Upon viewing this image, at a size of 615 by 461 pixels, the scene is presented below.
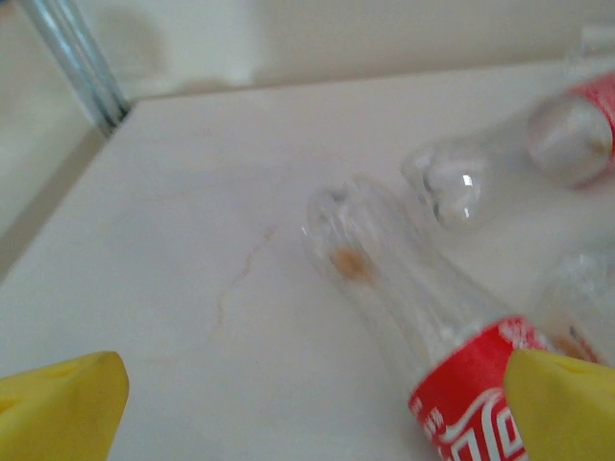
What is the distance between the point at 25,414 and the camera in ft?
0.211

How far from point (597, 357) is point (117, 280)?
278 millimetres

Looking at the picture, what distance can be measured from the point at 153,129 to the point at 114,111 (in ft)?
0.332

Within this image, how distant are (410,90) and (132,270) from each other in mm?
312

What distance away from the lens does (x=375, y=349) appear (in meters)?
0.206

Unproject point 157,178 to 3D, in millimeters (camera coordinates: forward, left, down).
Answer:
(348, 139, -48)

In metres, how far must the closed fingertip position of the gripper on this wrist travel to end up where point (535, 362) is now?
0.050

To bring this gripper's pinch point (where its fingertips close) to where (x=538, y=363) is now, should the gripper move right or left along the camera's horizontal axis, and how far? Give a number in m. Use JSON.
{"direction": "right", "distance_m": 0.048}

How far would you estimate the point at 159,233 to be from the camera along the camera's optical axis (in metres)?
0.296

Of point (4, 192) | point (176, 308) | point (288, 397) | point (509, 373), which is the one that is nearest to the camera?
point (509, 373)

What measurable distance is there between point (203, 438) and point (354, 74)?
1.284 feet

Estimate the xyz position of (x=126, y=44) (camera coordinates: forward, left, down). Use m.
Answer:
(0.433, 0.210, -0.214)

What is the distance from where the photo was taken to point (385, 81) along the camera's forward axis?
409 mm

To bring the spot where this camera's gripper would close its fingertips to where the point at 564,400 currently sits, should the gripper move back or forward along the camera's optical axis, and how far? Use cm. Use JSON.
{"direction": "back", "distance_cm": 2.1}

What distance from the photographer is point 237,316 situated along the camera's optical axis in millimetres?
233

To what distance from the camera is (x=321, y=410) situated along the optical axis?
18.8 cm

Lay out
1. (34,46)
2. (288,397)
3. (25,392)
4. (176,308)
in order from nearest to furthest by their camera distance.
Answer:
(25,392) < (288,397) < (176,308) < (34,46)

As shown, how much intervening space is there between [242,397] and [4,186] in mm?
321

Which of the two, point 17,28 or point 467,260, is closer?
point 467,260

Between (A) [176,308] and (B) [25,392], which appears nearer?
(B) [25,392]

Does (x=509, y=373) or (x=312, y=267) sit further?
(x=312, y=267)

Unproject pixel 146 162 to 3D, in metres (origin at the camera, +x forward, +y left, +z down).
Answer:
(0.368, 0.158, -0.066)

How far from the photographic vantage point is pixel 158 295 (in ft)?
0.833

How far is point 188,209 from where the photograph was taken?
1.019ft

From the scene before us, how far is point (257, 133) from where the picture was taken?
1.231ft

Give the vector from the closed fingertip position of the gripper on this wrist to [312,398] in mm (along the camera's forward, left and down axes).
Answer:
(100, -1, 51)

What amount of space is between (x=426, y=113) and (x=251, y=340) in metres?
0.262
